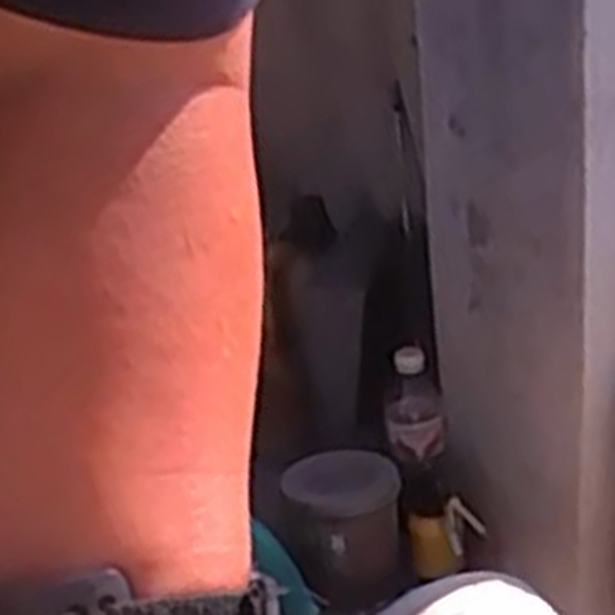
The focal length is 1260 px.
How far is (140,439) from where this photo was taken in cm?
32.3

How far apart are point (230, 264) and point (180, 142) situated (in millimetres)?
35

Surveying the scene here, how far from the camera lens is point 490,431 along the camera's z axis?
130.0cm

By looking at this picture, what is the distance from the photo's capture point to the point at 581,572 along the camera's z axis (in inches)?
46.95

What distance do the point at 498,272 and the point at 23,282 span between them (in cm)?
93.3

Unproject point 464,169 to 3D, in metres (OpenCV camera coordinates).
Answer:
(0.151, -0.132, 1.228)

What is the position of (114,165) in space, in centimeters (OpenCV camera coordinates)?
(-4.6, -3.4, 32.3)

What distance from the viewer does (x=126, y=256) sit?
0.325 meters

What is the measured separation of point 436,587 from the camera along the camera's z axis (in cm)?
106.0

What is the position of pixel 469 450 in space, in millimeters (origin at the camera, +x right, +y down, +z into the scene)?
(171, 152, 1332)

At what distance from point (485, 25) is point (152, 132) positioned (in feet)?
2.809

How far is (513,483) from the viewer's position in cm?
127.2

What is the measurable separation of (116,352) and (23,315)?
0.076 feet

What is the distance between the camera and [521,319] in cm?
119.6

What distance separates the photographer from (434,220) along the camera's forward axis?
1.309 metres

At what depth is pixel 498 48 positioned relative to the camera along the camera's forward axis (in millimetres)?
1126

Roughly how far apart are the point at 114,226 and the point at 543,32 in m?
0.796

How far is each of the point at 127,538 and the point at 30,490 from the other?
0.026 m
